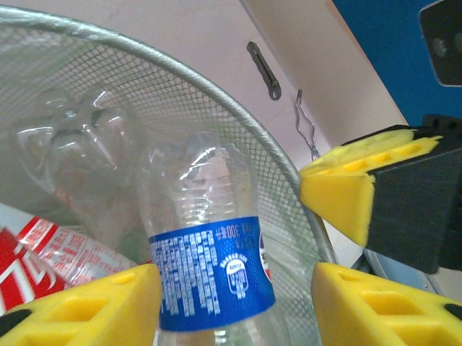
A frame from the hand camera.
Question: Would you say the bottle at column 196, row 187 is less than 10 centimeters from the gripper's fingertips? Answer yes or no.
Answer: Yes.

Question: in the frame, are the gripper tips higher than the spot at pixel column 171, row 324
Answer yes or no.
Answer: Yes.

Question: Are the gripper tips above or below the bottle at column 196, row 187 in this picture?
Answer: Below.

